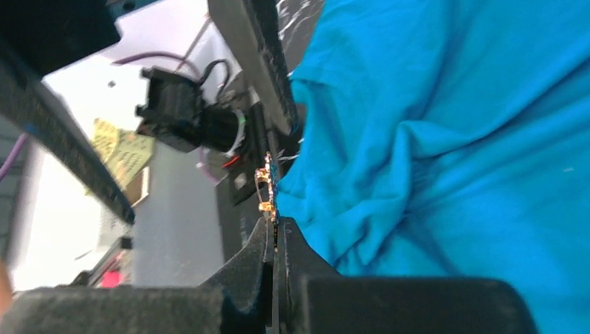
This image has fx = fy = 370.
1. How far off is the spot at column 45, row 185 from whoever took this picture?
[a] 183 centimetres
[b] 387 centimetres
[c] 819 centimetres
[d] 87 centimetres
a
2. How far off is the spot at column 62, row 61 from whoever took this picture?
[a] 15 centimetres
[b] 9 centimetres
a
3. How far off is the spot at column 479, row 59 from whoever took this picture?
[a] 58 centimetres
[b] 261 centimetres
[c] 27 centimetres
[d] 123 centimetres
c
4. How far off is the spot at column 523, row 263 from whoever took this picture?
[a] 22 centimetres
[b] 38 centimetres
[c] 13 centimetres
a
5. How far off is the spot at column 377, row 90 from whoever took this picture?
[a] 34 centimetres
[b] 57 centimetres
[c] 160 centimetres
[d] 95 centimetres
a
